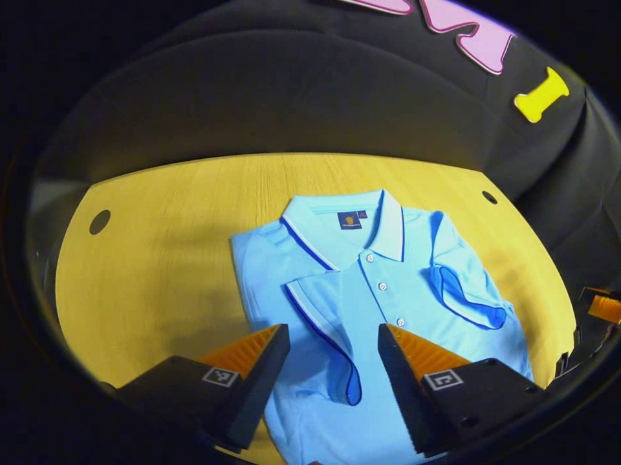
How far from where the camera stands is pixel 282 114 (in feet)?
0.831

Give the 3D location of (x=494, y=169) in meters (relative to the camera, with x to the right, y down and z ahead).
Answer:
(0.606, -0.254, 0.468)

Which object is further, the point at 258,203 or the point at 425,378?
the point at 258,203

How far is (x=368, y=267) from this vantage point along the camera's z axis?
220 millimetres

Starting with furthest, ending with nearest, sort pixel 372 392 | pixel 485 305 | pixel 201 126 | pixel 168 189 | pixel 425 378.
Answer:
pixel 168 189, pixel 201 126, pixel 485 305, pixel 372 392, pixel 425 378

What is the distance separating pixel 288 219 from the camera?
0.247 meters

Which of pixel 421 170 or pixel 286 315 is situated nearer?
pixel 286 315

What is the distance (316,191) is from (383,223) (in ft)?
0.357

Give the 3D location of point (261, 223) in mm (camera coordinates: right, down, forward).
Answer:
(-61, -13, 252)

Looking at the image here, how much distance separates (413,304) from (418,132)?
34.8cm

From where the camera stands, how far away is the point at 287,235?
23.8cm

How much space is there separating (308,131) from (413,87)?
0.613ft

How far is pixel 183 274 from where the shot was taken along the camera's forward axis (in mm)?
195

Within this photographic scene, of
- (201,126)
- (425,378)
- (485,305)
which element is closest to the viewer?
(425,378)

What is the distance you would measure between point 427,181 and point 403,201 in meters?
0.121

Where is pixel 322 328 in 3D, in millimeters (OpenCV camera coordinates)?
(8, 95, 165)

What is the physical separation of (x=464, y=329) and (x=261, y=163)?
405mm

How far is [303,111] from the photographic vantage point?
0.254 m

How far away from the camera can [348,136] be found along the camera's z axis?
1.060 ft

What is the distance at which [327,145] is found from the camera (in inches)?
13.57

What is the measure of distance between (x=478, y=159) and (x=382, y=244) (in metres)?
0.497

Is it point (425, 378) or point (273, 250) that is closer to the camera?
point (425, 378)

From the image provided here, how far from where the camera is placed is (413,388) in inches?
2.33
